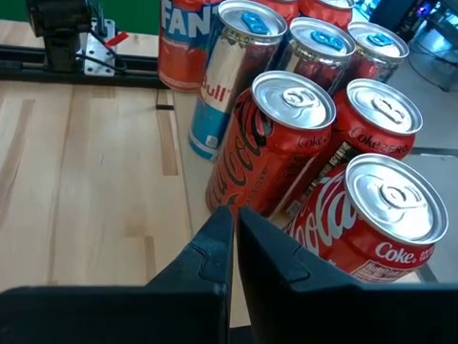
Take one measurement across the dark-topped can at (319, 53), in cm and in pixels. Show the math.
Real size ≈ 4.6 cm
Edges: (289, 39), (346, 66)
Size in pixels = √((346 − 289)² + (66 − 39)²) = 63 px
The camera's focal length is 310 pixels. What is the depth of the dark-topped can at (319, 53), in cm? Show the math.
Depth = focal length × real size / size in pixels = 310 × 4.6 / 63 = 22.6 cm
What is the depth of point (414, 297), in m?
0.034
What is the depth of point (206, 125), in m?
0.276
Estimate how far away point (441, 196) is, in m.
1.821
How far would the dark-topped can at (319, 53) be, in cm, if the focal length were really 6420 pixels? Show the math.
Depth = focal length × real size / size in pixels = 6420 × 4.6 / 63 = 468.8 cm
